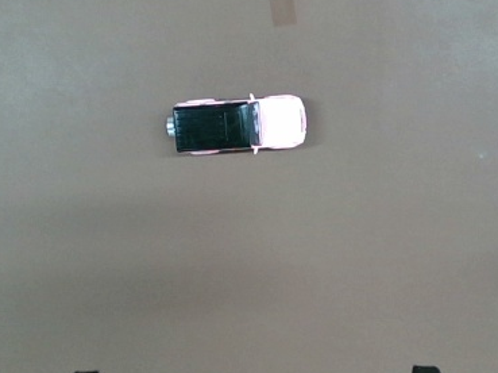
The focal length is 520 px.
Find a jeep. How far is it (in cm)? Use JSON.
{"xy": [239, 126], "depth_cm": 49.7}
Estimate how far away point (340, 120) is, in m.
0.53
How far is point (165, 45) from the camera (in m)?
0.53
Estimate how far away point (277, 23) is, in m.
0.52
